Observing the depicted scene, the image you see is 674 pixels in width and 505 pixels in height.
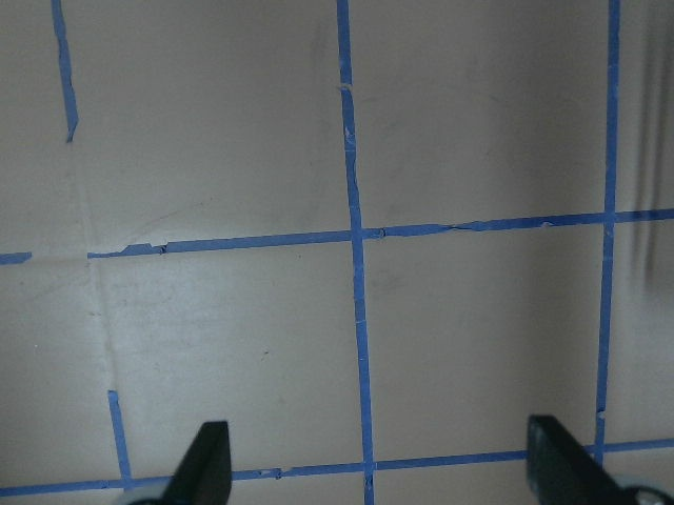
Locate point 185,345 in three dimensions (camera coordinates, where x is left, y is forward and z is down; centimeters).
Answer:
(15.0, 46.5, 9.2)

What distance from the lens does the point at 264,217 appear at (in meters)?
0.445

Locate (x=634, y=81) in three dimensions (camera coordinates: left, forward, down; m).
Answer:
(-0.259, 0.431, -0.149)

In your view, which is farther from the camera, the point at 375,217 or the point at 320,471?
the point at 320,471

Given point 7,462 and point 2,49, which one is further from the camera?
point 7,462

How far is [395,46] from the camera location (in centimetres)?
42.1

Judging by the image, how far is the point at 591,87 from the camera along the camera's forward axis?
16.98 inches

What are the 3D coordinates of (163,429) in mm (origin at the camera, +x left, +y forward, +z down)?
(177, 481, 179)

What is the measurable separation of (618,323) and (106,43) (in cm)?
53.4

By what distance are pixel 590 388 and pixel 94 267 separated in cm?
49.3

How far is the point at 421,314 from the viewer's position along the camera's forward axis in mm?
465

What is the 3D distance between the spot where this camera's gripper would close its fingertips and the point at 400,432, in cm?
35.4

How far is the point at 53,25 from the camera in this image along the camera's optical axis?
16.14 inches

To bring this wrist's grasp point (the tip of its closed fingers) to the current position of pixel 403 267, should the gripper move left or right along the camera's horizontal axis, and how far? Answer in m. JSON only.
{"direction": "right", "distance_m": 0.046}

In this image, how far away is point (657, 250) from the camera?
46.0 centimetres

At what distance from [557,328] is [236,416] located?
0.325 meters

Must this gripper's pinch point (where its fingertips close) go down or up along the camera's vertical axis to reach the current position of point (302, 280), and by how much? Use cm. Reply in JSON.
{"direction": "up", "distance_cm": 3.1}

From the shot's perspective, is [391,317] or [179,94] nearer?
[179,94]

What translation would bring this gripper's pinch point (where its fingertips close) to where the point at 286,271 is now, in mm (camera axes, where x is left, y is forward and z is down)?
(63, 295, -39)

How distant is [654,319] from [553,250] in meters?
0.126

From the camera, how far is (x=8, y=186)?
43.4 centimetres

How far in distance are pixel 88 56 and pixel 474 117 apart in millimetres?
338

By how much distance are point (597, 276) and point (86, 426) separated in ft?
1.697

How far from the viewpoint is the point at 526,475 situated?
50.0cm

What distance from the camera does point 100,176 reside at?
43.4 centimetres
